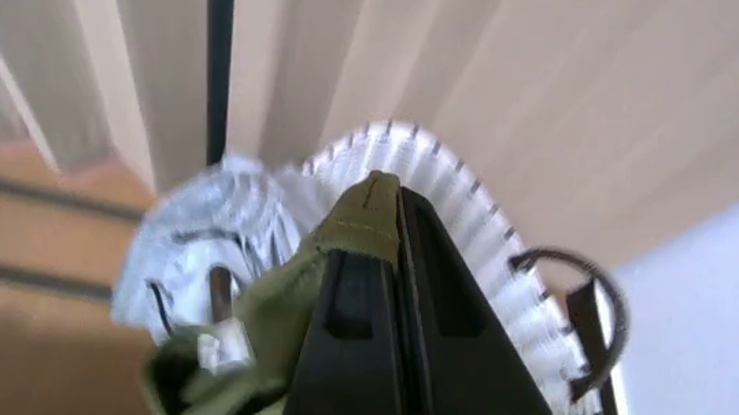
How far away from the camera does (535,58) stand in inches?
25.34

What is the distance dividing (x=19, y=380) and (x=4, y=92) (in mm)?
472

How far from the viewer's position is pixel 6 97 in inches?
28.95

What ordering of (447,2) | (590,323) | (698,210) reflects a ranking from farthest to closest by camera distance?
1. (590,323)
2. (698,210)
3. (447,2)

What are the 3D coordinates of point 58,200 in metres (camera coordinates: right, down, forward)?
(-0.556, -0.012, 0.769)

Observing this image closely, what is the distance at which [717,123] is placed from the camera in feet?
2.137

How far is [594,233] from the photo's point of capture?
2.953 ft

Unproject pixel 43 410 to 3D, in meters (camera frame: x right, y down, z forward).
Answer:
(-0.482, 0.300, 0.625)

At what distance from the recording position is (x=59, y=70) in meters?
0.682

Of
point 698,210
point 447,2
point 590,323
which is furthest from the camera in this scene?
point 590,323

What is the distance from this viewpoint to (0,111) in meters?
0.745

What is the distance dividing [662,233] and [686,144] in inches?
8.98

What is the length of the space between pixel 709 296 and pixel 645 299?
0.442 feet

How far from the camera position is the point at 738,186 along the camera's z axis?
72.5cm

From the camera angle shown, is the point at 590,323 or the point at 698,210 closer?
the point at 698,210

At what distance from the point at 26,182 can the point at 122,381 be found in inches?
15.72

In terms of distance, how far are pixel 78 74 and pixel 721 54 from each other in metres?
0.900

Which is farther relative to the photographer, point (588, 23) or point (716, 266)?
point (716, 266)

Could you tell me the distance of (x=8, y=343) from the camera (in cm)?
65.0

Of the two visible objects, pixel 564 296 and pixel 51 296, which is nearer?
pixel 51 296

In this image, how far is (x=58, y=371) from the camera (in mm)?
653

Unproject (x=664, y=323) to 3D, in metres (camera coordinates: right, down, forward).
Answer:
(0.563, 0.223, 0.859)

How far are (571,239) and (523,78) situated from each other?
0.408 metres
